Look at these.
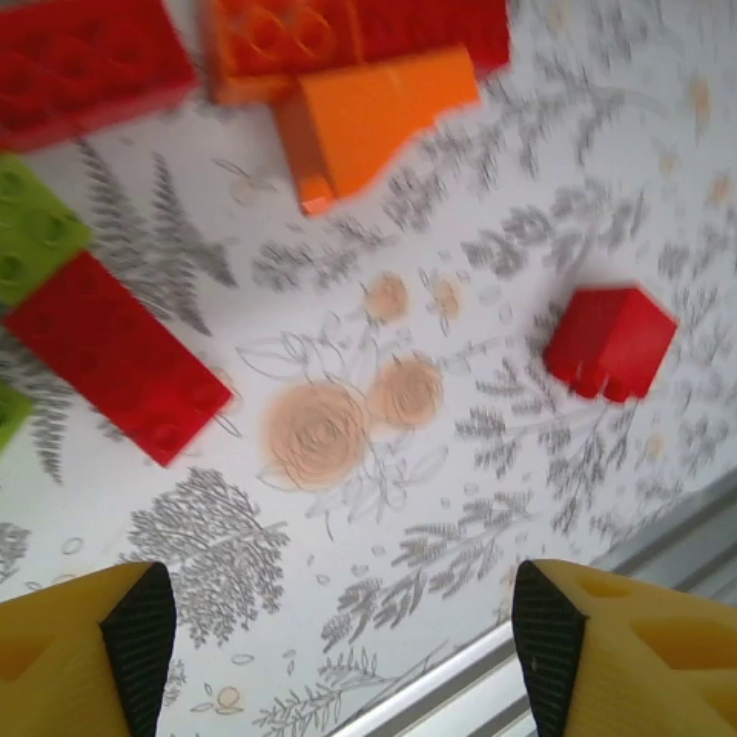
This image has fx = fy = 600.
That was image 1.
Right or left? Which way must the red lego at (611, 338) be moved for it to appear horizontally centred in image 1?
left
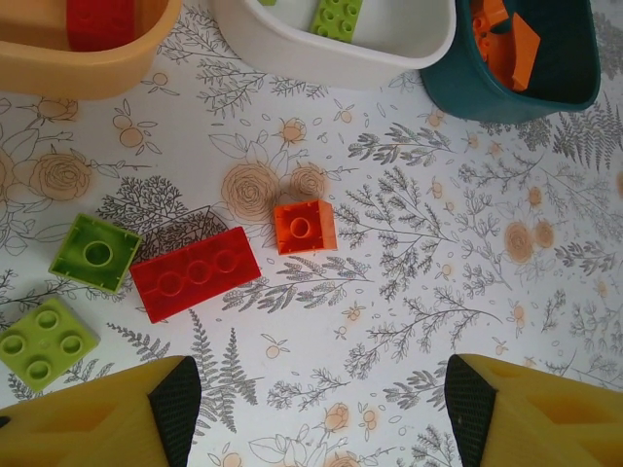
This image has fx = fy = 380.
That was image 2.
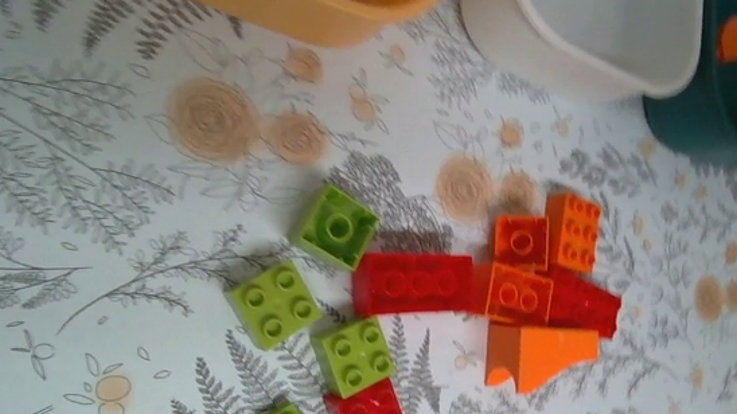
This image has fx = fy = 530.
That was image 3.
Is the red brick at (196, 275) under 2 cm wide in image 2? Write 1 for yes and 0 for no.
0
